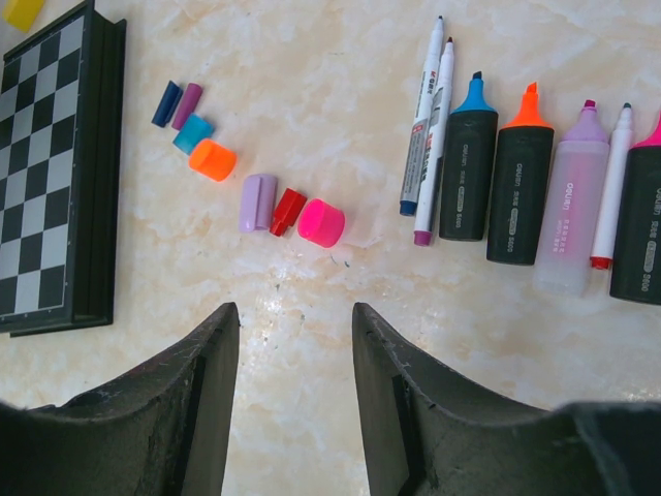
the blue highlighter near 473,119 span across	27 mm
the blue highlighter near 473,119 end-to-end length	100 mm
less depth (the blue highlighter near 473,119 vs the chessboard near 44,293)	the blue highlighter
